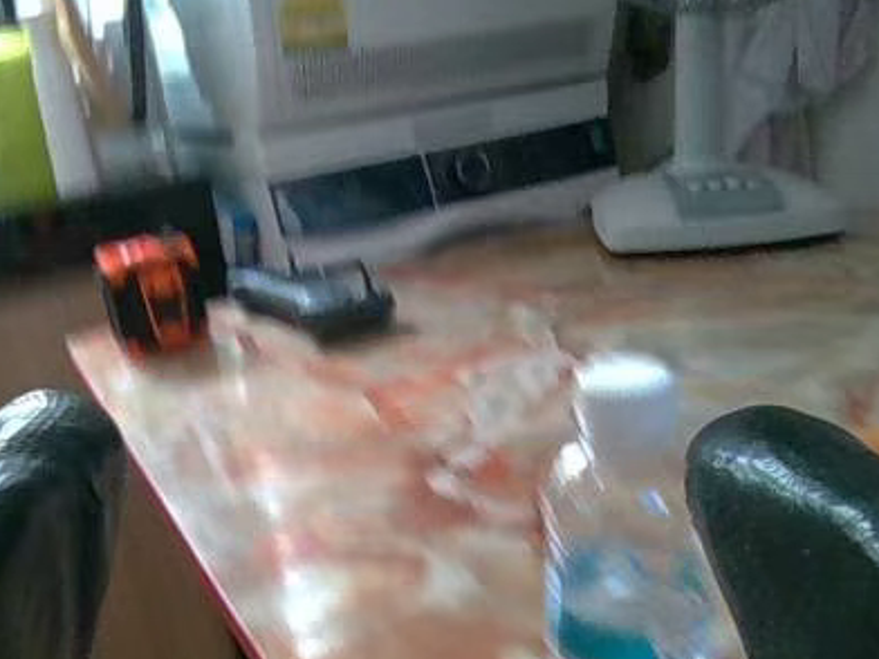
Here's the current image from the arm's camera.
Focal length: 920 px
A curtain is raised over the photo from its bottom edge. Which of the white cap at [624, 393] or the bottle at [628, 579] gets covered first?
the bottle

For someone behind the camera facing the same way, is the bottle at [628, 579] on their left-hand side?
no

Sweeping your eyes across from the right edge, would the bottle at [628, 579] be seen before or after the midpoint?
before

